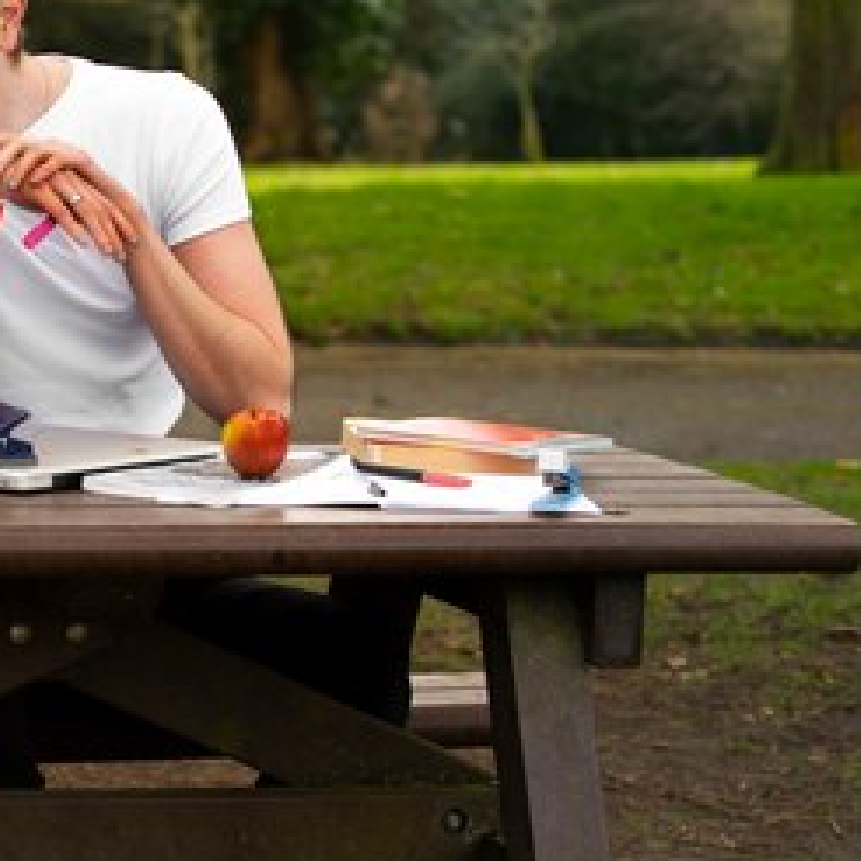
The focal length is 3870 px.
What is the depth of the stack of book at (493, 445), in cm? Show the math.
Edge pixels: (342, 432), (612, 447)
Real span ≈ 34.3 cm
Span in the image = sqrt((612 - 342)^2 + (447 - 432)^2) = 270 px
Depth = focal length * real span / span in the image = 3870 * 34.3 / 270 = 491.6 cm
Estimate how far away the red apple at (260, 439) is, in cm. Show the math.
Edge pixels: (256, 406), (256, 481)
Real span ≈ 9.3 cm
Span in the image = 481 - 406 = 75 px
Depth = focal length * real span / span in the image = 3870 * 9.3 / 75 = 479.9 cm
